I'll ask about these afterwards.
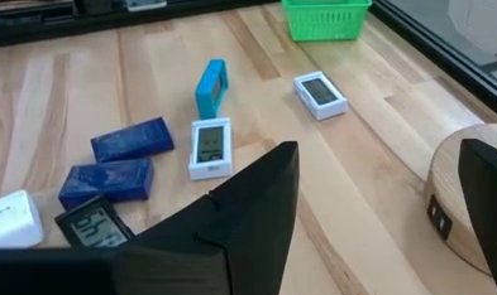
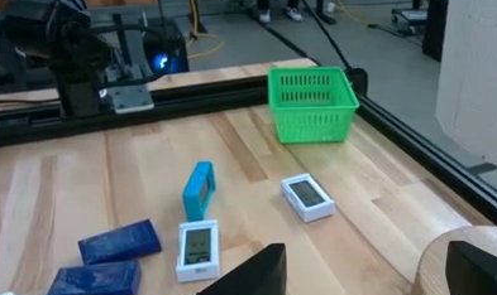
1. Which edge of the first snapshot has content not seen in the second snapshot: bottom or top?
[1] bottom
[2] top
[1] bottom
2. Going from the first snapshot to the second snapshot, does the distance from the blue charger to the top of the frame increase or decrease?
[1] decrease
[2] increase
[2] increase
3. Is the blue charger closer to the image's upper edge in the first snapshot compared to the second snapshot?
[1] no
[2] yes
[2] yes
